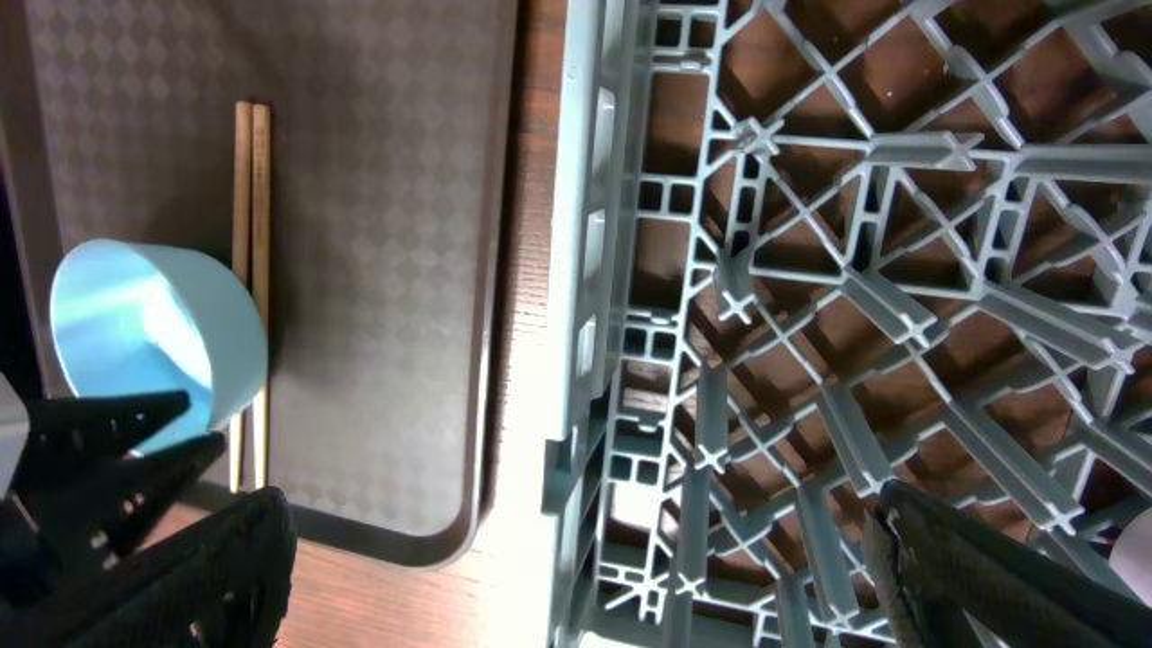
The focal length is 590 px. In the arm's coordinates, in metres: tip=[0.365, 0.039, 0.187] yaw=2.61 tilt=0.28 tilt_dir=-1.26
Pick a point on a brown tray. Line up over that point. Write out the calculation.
Brown tray: at (382, 74)
Going straight down, the gripper lands at: (658, 298)
Offset right in the image ≈ -0.136 m
Offset up in the image ≈ 0.105 m
Image right, in the arm's axes = (cos(yaw), sin(yaw)) = (cos(2.61), sin(2.61)) = (-0.862, 0.507)
Image up, in the arm's axes = (-sin(yaw), cos(yaw)) = (-0.507, -0.862)
Move = offset right × image right + offset up × image up = -0.136 × (-0.862, 0.507) + 0.105 × (-0.507, -0.862) = (0.064, -0.159) m
Goal = tip + move = (0.365, 0.039) + (0.064, -0.159) = (0.429, -0.120) m
Distance to move = √(0.064² + (-0.159)²) = 0.171 m
Lined up to begin with (within 0.02 m)? 0.171 ≥ 0.02, so no
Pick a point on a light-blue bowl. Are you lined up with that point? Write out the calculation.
Light-blue bowl: at (157, 330)
Going straight down, the gripper lands at: (658, 298)
Offset right in the image ≈ -0.301 m
Offset up in the image ≈ -0.034 m
Image right, in the arm's axes = (cos(yaw), sin(yaw)) = (cos(2.61), sin(2.61)) = (-0.862, 0.507)
Image up, in the arm's axes = (-sin(yaw), cos(yaw)) = (-0.507, -0.862)
Move = offset right × image right + offset up × image up = -0.301 × (-0.862, 0.507) + (-0.034) × (-0.507, -0.862) = (0.277, -0.123) m
Goal = tip + move = (0.365, 0.039) + (0.277, -0.123) = (0.642, -0.084) m
Distance to move = √(0.277² + (-0.123)²) = 0.303 m
Lined up (within 0.02 m)? 0.303 ≥ 0.02, so no
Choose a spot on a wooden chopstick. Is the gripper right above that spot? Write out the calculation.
Wooden chopstick: at (242, 161)
Going straight down, the gripper lands at: (658, 298)
Offset right in the image ≈ -0.220 m
Offset up in the image ≈ 0.064 m
Image right, in the arm's axes = (cos(yaw), sin(yaw)) = (cos(2.61), sin(2.61)) = (-0.862, 0.507)
Image up, in the arm's axes = (-sin(yaw), cos(yaw)) = (-0.507, -0.862)
Move = offset right × image right + offset up × image up = -0.220 × (-0.862, 0.507) + 0.064 × (-0.507, -0.862) = (0.157, -0.167) m
Goal = tip + move = (0.365, 0.039) + (0.157, -0.167) = (0.522, -0.128) m
Distance to move = √(0.157² + (-0.167)²) = 0.229 m
Lined up (within 0.02 m)? 0.229 ≥ 0.02, so no
